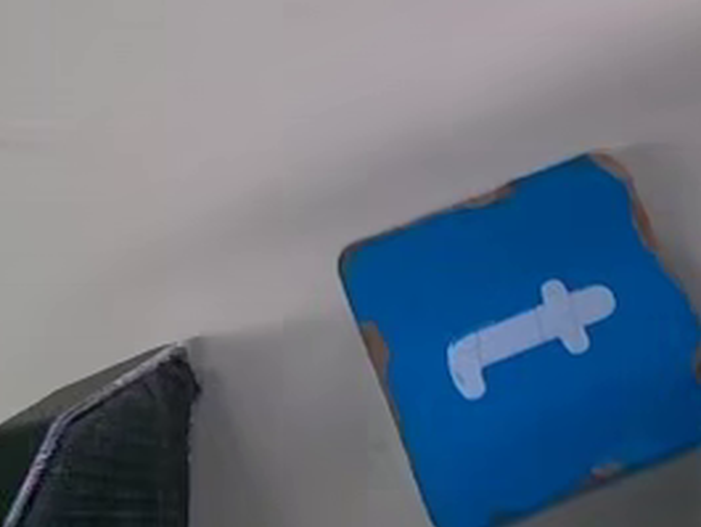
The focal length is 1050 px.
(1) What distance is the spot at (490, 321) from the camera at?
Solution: 9.4 cm or so.
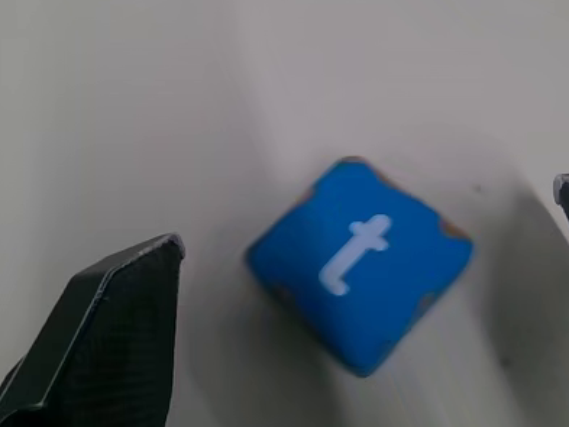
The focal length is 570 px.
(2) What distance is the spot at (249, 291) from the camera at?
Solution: 10.7 cm or so.
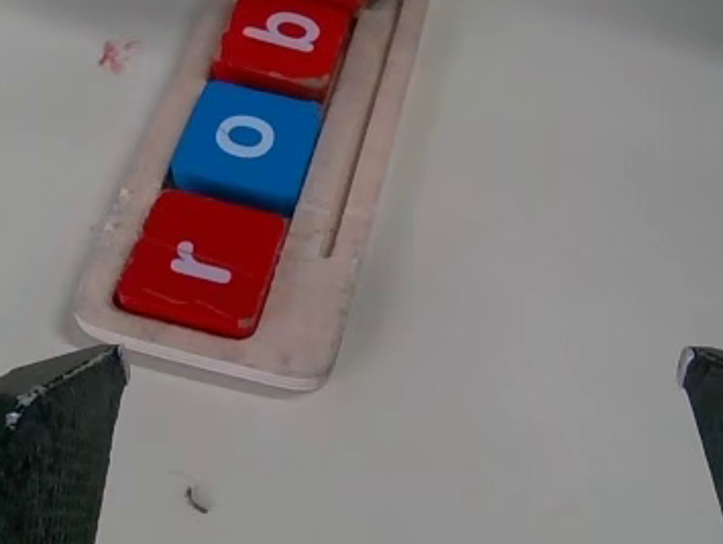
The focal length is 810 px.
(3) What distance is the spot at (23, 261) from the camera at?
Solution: 17.5 cm or so.
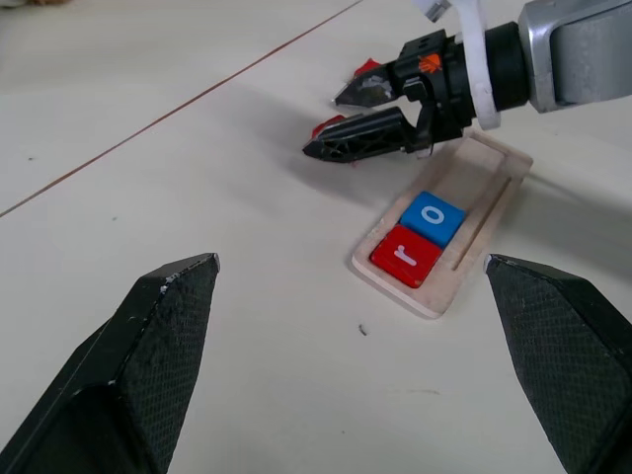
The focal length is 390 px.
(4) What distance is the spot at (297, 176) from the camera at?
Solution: 24.8 cm or so.
